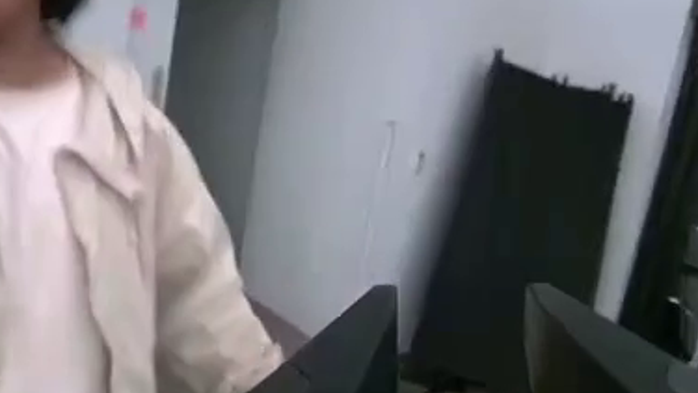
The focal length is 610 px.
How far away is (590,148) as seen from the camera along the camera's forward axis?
3.282m

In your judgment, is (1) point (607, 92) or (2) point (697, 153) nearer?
(2) point (697, 153)

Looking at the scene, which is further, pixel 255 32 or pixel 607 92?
pixel 255 32

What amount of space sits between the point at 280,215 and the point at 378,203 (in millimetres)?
809

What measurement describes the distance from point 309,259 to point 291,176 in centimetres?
53.8

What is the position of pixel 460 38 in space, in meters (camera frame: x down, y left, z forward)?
(-0.871, -0.623, 3.291)

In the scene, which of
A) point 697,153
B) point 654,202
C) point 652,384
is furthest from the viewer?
point 654,202

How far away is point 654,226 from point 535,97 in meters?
2.796

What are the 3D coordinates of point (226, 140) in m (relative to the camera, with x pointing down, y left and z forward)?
(-0.361, 0.783, 4.032)

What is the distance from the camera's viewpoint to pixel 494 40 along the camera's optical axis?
335.0cm

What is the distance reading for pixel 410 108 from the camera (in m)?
3.283

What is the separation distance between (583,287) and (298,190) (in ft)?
5.876

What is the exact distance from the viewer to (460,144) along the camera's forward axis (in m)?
3.395

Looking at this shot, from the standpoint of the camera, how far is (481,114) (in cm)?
331.8

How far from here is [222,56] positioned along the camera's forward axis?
3.902m

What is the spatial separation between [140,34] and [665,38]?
9.490ft

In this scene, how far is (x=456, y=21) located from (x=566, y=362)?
3.384m

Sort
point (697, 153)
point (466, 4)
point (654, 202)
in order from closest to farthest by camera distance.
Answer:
point (697, 153), point (654, 202), point (466, 4)

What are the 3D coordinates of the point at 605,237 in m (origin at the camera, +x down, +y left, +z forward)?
(0.238, -1.493, 3.360)

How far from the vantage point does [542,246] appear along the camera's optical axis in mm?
3278

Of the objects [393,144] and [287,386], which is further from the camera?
[393,144]

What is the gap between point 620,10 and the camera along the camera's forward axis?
3.307 meters

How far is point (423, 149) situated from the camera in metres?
3.340
